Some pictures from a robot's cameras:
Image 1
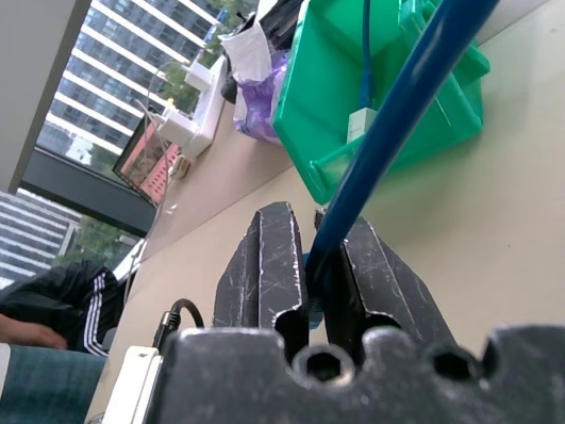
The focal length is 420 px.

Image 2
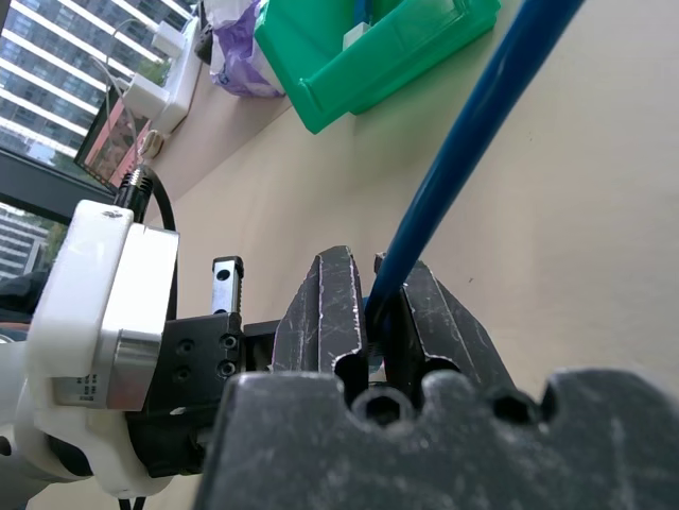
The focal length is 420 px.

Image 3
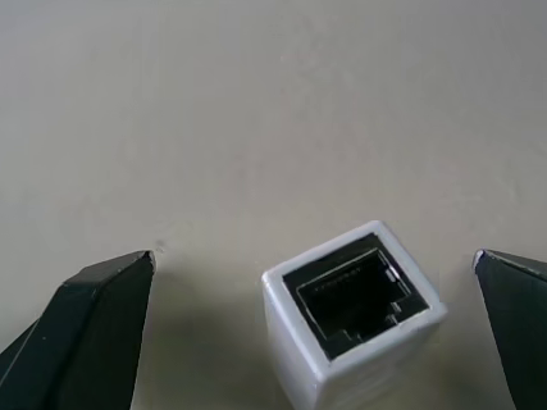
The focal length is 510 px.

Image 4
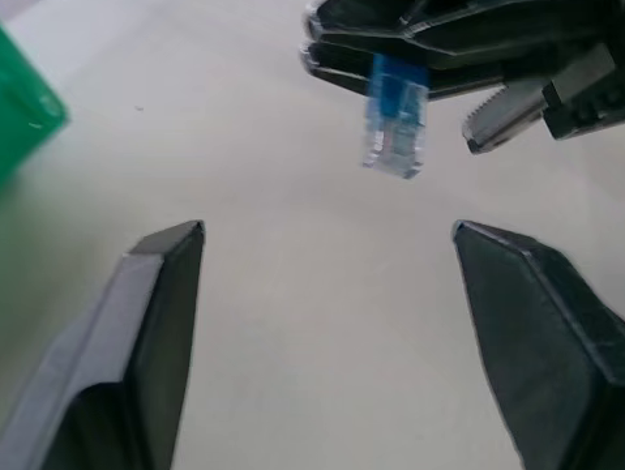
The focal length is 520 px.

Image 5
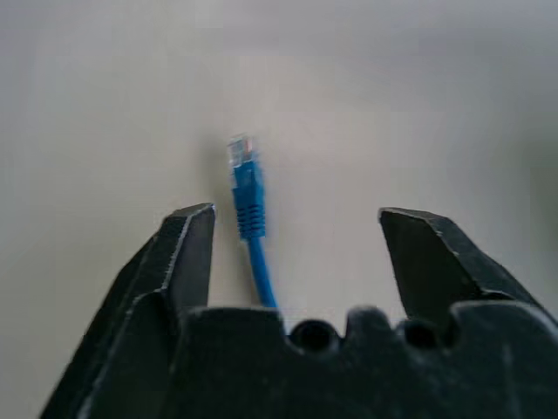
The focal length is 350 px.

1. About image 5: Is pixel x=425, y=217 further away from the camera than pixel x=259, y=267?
Nope
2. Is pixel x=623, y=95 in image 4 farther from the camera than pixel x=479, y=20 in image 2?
Nope
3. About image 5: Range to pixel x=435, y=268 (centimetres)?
7.4cm
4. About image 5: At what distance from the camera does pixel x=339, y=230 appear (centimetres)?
13.3cm
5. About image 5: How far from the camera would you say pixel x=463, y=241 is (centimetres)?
7.1cm
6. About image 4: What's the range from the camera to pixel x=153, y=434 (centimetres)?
6.8cm
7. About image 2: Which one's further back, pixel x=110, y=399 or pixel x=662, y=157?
Pixel x=662, y=157
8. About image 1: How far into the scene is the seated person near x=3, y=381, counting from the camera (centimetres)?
73.5cm
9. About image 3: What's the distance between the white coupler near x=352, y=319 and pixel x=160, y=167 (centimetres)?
6.1cm
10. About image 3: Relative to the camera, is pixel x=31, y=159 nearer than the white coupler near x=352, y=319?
Nope
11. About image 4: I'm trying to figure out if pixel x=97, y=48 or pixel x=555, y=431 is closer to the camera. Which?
Pixel x=555, y=431
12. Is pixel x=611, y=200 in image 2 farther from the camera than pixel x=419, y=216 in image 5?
Yep
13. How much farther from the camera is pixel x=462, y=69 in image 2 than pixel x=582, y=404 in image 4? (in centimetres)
15.1cm
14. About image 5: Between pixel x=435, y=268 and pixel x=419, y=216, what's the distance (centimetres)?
1.5cm
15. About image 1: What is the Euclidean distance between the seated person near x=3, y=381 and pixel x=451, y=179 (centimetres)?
84.1cm
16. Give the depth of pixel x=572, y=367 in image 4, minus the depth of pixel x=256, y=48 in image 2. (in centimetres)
-26.4cm
